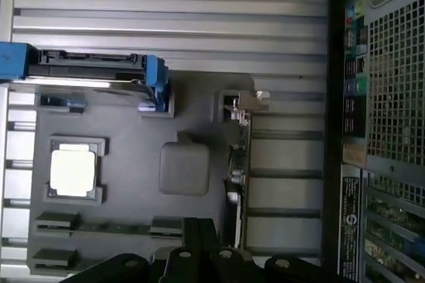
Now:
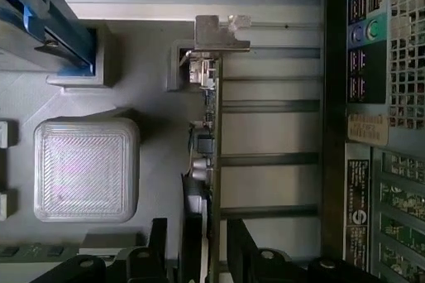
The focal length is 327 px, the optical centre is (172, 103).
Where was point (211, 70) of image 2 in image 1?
[246, 114]
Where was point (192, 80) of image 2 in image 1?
[232, 118]
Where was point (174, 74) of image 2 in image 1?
[220, 112]
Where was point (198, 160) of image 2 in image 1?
[235, 170]
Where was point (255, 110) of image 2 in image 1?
[275, 137]
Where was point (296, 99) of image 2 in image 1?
[306, 130]
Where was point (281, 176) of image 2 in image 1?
[294, 187]
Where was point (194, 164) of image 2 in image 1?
[233, 172]
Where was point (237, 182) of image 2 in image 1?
[261, 189]
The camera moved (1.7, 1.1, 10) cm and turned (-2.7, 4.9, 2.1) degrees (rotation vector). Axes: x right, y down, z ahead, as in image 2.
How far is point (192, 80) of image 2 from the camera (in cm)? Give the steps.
In image 1: (232, 118)
Lens distortion: small
Without the rotation = (232, 118) rotated by (2.7, -4.9, -2.1) degrees = (204, 101)
Disparity in y = 101 - 80 = 21 px
Pixels from centre = 101 - 103 = -2 px
Depth = (focal length · move down - pixels from centre · move ahead) / disparity = (327 · 1.1 - (-2) · 10) / 21 = (359.7 - (-20)) / 21 = 379.7 / 21 = 18.1 cm
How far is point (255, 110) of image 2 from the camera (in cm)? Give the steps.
In image 1: (275, 137)
Lens distortion: small
Without the rotation = (275, 137) rotated by (2.7, -4.9, -2.1) degrees = (246, 118)
Disparity in x = 246 - 255 = -9 px, too small to triangulate
Estimated depth ≈ 24.3 cm
